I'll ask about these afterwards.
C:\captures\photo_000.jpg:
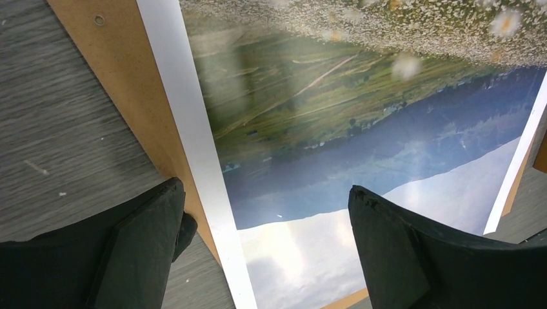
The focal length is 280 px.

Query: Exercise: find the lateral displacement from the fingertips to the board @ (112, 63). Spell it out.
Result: Seven centimetres to the left.
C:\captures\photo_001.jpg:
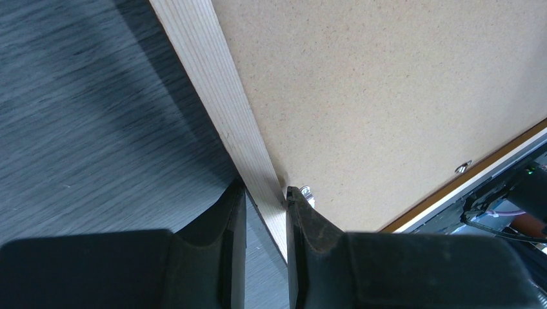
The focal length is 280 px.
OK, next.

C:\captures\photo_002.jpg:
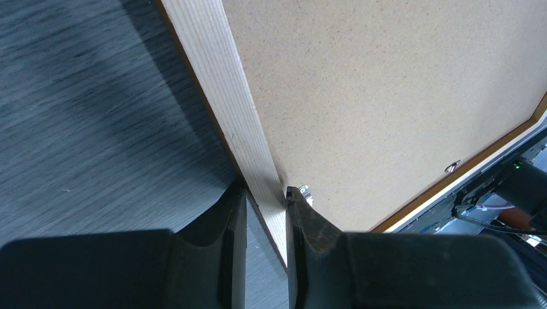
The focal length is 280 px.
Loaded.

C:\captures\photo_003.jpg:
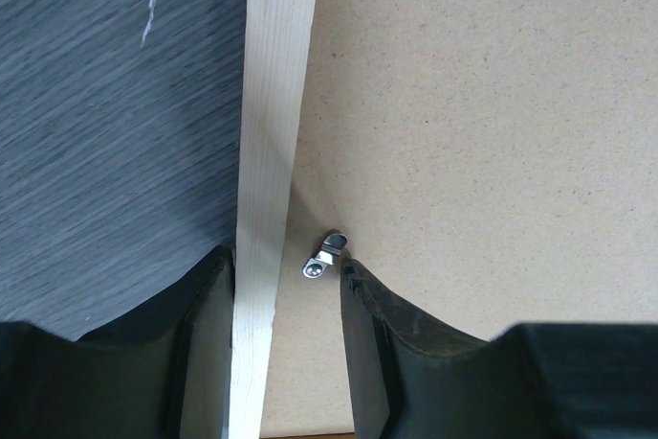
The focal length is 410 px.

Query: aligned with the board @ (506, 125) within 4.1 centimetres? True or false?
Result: False.
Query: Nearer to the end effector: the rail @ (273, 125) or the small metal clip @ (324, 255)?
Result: The small metal clip.
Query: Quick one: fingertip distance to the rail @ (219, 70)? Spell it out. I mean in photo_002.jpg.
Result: Seven centimetres.
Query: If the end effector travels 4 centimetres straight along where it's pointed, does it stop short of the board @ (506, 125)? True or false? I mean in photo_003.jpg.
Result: False.
